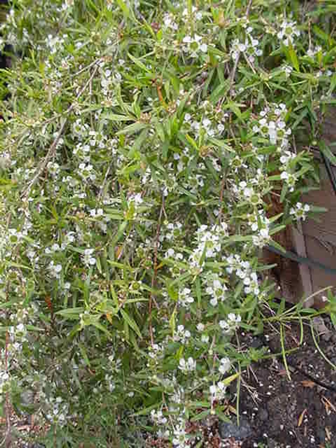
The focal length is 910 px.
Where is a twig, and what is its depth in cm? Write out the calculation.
Pixel: (155, 271)
Endpoints: (152, 345), (163, 195)
Size in pixels = √((163 − 152)² + (345 − 195)²) = 150 px
Real size ≈ 11.4 cm
Distance from the camera = focal length × real size ÷ size in pixels = 910 × 11.4 ÷ 150 = 69.2 cm
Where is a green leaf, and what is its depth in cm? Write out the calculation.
Pixel: (132, 128)
Endpoints: (116, 134), (147, 124)
Size in pixels = √((147 − 116)² + (134 − 124)²) = 33 px
Real size ≈ 2.3 cm
Distance from the camera = focal length × real size ÷ size in pixels = 910 × 2.3 ÷ 33 = 63.4 cm
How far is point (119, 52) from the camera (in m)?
0.724
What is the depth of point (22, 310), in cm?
67.0
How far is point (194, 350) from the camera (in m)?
0.680
